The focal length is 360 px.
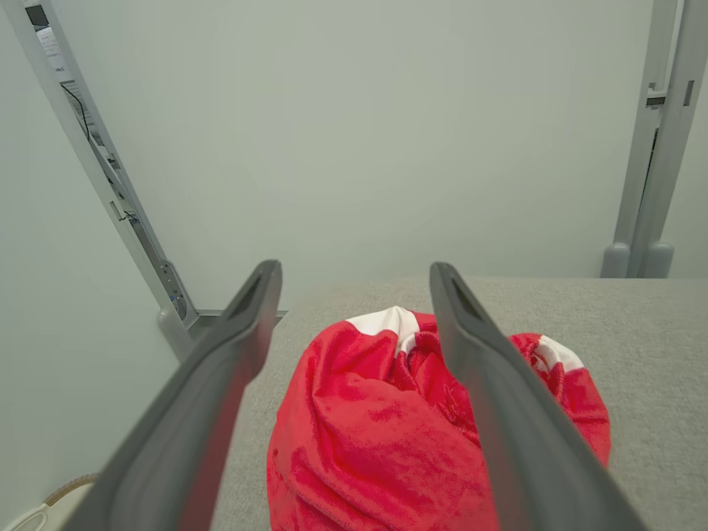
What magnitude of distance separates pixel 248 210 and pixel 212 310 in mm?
359

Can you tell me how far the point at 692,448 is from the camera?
0.699 ft

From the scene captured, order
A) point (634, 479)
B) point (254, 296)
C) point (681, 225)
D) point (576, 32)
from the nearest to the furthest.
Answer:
point (254, 296) < point (634, 479) < point (576, 32) < point (681, 225)

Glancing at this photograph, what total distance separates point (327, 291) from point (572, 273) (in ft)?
1.637

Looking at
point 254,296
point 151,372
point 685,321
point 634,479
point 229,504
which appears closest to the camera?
point 254,296

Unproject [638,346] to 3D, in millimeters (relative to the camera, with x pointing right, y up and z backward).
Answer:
(223, -64, -284)

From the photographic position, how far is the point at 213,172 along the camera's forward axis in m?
0.751

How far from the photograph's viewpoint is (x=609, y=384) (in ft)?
0.851

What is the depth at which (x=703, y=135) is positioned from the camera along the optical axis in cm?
51.4

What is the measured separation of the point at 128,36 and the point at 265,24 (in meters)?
0.282

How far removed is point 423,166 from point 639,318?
416mm

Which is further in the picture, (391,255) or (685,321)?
(391,255)

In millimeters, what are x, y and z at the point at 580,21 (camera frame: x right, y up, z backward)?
(313, 338, -478)

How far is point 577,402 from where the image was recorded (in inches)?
9.30

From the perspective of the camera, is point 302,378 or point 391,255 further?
point 391,255

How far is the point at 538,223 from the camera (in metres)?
0.648

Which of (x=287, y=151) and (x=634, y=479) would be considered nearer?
(x=634, y=479)

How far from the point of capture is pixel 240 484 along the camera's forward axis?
0.256 meters

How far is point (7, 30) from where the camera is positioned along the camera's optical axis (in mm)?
426

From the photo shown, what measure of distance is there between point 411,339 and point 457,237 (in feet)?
1.541

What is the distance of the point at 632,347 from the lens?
11.19 inches

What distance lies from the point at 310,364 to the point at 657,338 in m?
0.276

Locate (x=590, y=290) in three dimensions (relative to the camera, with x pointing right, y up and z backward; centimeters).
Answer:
(23.5, -2.5, -36.0)
